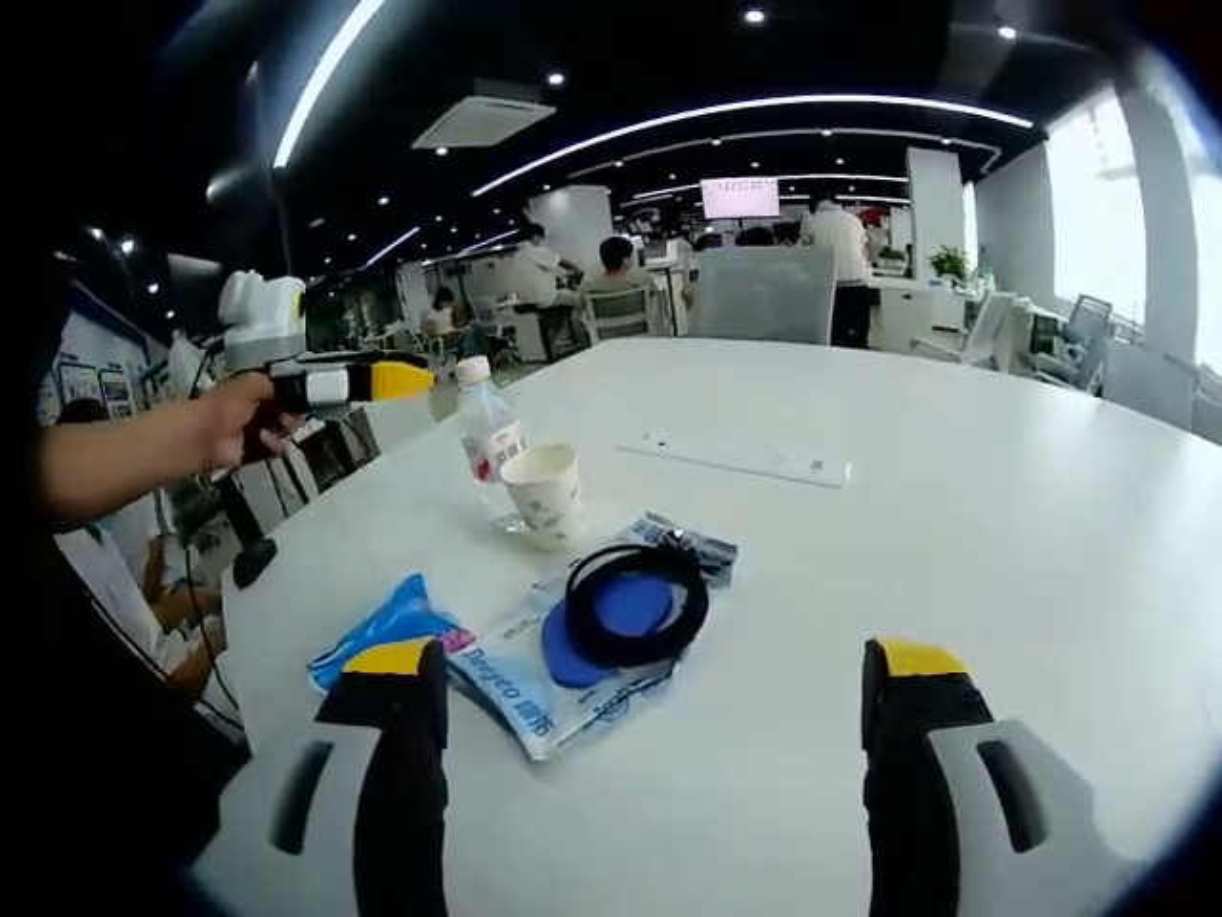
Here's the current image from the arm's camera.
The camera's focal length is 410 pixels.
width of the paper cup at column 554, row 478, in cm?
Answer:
Best guess: 5.9 cm.
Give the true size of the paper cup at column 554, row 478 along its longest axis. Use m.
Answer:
Around 0.100 m long.
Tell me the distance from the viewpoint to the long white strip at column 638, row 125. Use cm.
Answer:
Its depth is about 313.9 cm.
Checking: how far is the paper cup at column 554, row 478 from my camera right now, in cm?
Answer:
I'd say 32.9 cm.
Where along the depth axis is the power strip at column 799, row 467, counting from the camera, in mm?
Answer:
It's roughly 443 mm from the lens.
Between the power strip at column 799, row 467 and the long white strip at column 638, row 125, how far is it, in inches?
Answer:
I get 178.0 in.
